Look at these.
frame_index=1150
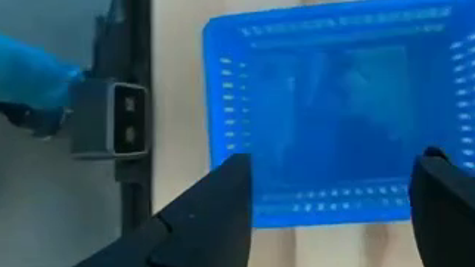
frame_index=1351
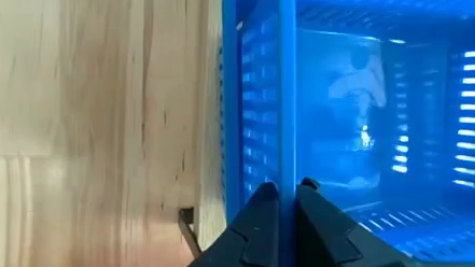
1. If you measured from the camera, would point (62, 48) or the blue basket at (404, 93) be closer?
Point (62, 48) is in front.
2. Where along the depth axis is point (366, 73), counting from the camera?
It's about 22.3 cm away.
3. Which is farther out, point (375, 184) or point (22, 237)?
I think point (375, 184).
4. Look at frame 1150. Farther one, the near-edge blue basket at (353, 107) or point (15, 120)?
Point (15, 120) is further.
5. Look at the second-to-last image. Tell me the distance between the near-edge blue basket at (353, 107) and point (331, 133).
Around 2.1 cm.
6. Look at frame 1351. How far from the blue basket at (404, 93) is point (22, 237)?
roughly 25.3 cm
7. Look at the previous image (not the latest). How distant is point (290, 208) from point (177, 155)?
That's roughly 9.2 cm.
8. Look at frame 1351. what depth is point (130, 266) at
Point (130, 266) sits about 22.6 cm away.
